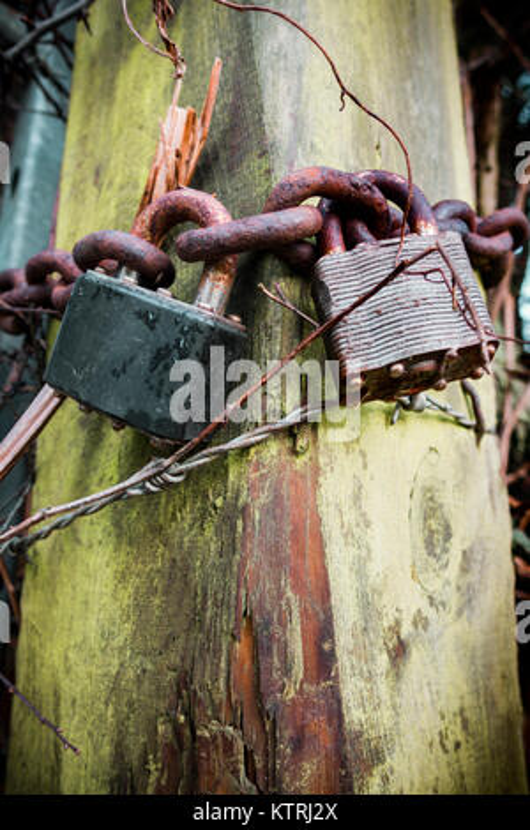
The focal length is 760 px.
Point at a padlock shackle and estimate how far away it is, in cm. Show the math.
Position in the image: (202, 218)
Edge pixels: (166, 193), (227, 304)
Apparent span = sqrt((227 - 166)**2 + (304 - 193)**2) = 127 px
True span ~ 3.4 cm
Depth = focal length * true span / apparent span = 760 * 3.4 / 127 = 20.3 cm
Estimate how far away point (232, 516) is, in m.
0.200
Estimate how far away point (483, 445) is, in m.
0.259
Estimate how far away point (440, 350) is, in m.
0.184
